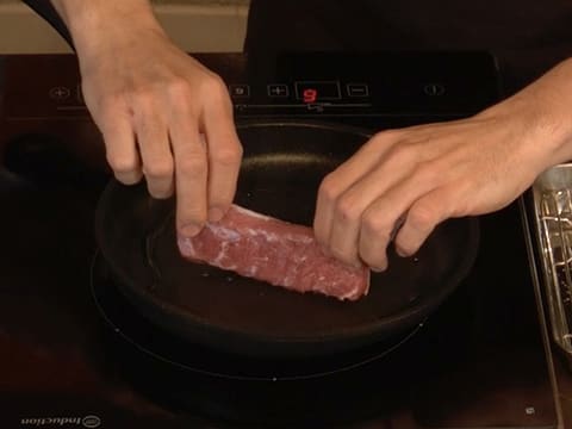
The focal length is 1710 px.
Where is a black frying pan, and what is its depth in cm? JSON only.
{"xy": [254, 300], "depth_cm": 122.7}
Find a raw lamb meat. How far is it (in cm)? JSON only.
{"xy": [273, 255], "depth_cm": 124.6}
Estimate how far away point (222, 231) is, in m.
1.25
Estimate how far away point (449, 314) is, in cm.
125.8
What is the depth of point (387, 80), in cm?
143.5
